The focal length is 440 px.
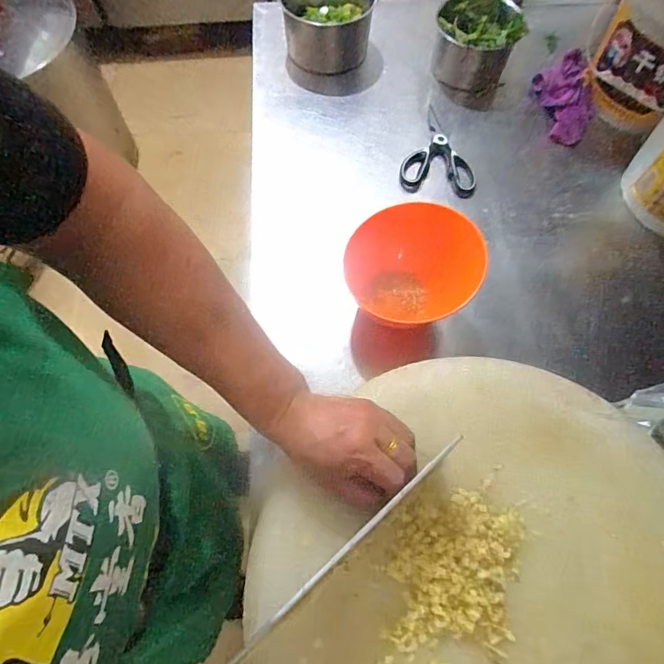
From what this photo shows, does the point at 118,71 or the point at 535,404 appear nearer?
the point at 535,404

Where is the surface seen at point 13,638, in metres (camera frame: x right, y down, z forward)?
(-0.137, 0.132, 0.188)

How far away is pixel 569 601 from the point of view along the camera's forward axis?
0.363 m

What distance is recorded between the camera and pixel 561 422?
426mm

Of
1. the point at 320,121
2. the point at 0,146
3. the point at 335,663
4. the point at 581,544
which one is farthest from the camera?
the point at 320,121

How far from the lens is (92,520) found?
9.13 inches

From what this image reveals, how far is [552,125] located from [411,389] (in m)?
0.599

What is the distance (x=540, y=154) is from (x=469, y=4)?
1.017 ft

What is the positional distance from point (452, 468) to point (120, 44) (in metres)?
2.240

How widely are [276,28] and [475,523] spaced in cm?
92.3

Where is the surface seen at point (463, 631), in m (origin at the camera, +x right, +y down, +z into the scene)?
(0.105, 0.239, 0.350)

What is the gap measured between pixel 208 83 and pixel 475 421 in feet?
6.571

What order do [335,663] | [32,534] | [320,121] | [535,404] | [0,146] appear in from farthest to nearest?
[320,121], [535,404], [335,663], [0,146], [32,534]

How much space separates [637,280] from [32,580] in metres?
0.761

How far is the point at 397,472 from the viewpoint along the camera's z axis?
0.354m

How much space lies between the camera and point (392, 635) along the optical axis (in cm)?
35.2

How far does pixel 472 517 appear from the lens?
38.3 cm

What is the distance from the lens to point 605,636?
35.3cm

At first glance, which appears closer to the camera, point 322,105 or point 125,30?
point 322,105

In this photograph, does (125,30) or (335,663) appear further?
(125,30)

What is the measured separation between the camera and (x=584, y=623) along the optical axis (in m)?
0.357

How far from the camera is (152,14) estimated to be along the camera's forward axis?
1.765m

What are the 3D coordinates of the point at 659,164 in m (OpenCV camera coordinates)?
(0.466, -0.238, 0.623)
